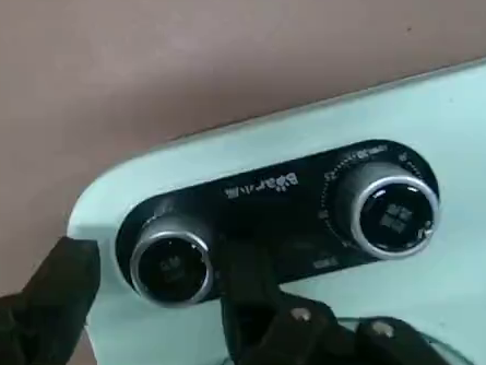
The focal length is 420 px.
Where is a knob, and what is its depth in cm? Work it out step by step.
Location: (387, 208)
Edge pixels: (364, 250), (404, 170)
Size in pixels = sqrt((404 - 364)**2 + (250 - 170)**2) = 89 px
Physical size ~ 3.3 cm
Distance from the camera = focal length * physical size / size in pixels = 420 * 3.3 / 89 = 15.6 cm
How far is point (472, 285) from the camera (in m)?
0.178
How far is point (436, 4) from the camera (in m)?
0.216
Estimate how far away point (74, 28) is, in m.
0.228
